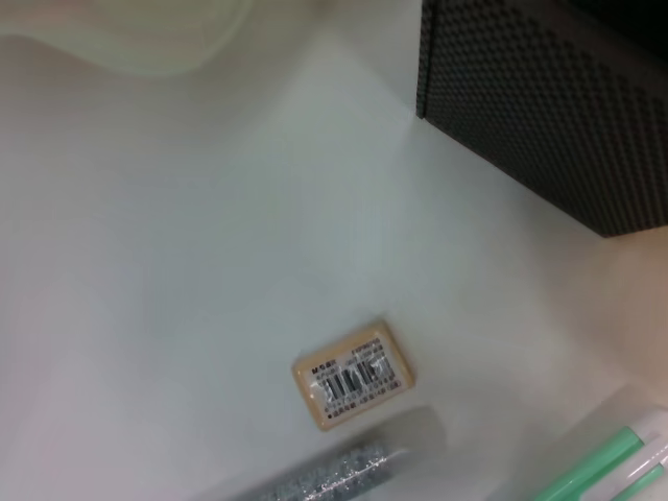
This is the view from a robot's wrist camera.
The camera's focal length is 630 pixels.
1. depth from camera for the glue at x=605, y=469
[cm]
Around 18.4 centimeters.
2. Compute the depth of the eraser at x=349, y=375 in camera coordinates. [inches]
It's about 7.4 inches away.
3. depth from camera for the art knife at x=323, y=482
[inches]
That's 7.4 inches.
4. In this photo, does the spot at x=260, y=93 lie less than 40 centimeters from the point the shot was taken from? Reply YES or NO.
YES
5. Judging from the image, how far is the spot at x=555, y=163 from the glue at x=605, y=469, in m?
Estimated: 0.091 meters.
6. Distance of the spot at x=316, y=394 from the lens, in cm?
18.9 centimeters.
